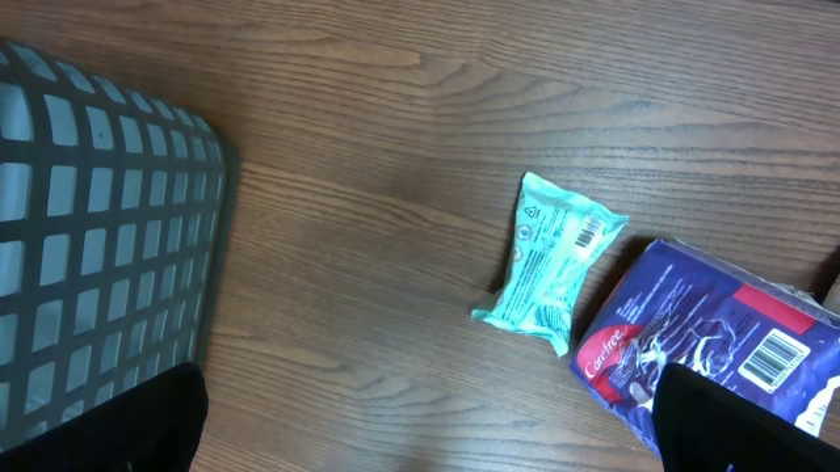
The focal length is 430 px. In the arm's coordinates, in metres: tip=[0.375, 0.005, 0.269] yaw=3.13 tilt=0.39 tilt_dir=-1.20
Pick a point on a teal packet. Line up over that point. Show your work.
Teal packet: at (567, 228)
Where the gripper would land: (468, 246)
Error right in the image ≈ 0.077 m
Error up in the image ≈ 0.020 m
Image right, in the arm's axes = (cos(yaw), sin(yaw)) = (cos(3.13), sin(3.13)) = (-1.000, 0.012)
Image up, in the arm's axes = (-sin(yaw), cos(yaw)) = (-0.012, -1.000)
Move = error right × image right + error up × image up = 0.077 × (-1.000, 0.012) + 0.020 × (-0.012, -1.000) = (-0.077, -0.019) m
New position = tip + move = (0.375, 0.005) + (-0.077, -0.019) = (0.298, -0.014) m
Length of the move = √((-0.077)² + (-0.019)²) = 0.079 m
Lined up before the move (within 0.02 m)? 0.079 ≥ 0.02, so no
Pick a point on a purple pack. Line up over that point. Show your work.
Purple pack: at (692, 314)
Where the gripper would land: (468, 246)
Error right in the image ≈ 0.146 m
Error up in the image ≈ -0.029 m
Image right, in the arm's axes = (cos(yaw), sin(yaw)) = (cos(3.13), sin(3.13)) = (-1.000, 0.012)
Image up, in the arm's axes = (-sin(yaw), cos(yaw)) = (-0.012, -1.000)
Move = error right × image right + error up × image up = 0.146 × (-1.000, 0.012) + (-0.029) × (-0.012, -1.000) = (-0.146, 0.031) m
New position = tip + move = (0.375, 0.005) + (-0.146, 0.031) = (0.229, 0.036) m
Length of the move = √((-0.146)² + 0.031²) = 0.149 m
Lined up before the move (within 0.02 m)? 0.149 ≥ 0.02, so no
